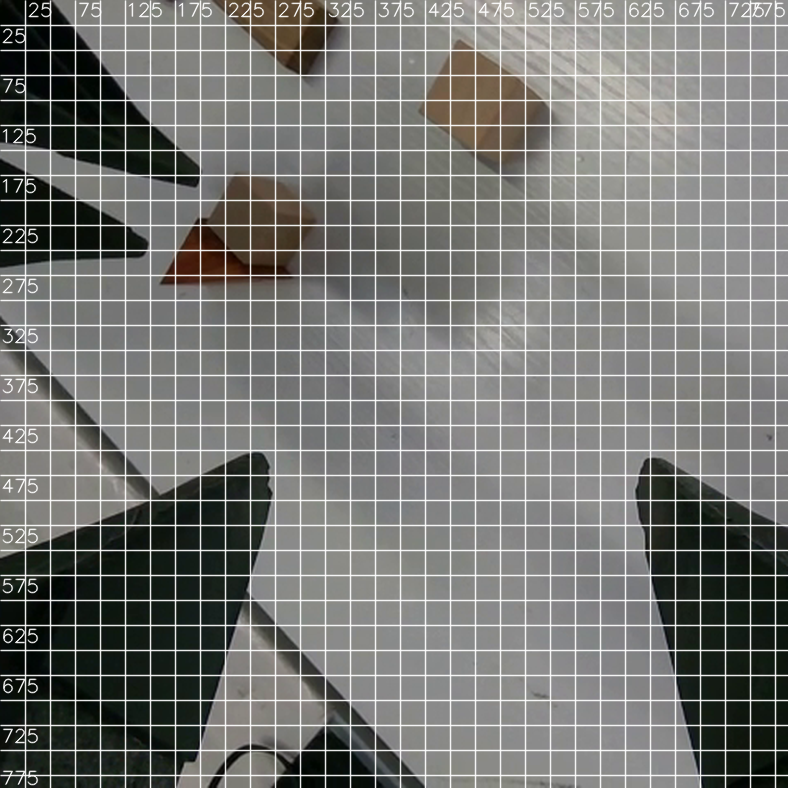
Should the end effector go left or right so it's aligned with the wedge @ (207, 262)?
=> Left
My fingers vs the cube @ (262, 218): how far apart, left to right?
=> Left 89 millimetres
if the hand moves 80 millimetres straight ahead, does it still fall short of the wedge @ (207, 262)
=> Yes
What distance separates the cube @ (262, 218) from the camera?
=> 282 millimetres
